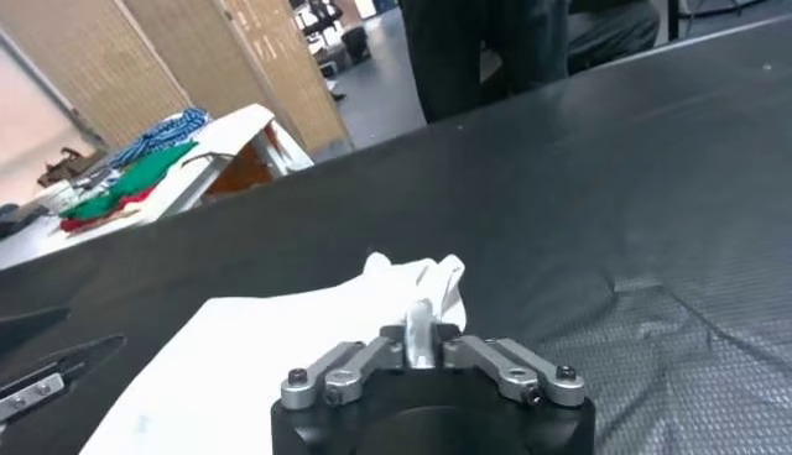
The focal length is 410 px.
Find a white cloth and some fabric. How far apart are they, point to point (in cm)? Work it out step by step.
White cloth: at (193, 404), depth ≈ 30.6 cm
Fabric: at (171, 131), depth ≈ 115.6 cm
Difference across the image ≈ 65.0 cm
Depth difference = 115.6 − 30.6 = 85.0 cm
Straight-line distance = √(difference across the image² + depth difference²) = √(65.0² + 85.0²) = 107.0 cm
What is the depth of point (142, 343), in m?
0.445
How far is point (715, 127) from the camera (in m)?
0.323
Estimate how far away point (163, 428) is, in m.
0.301
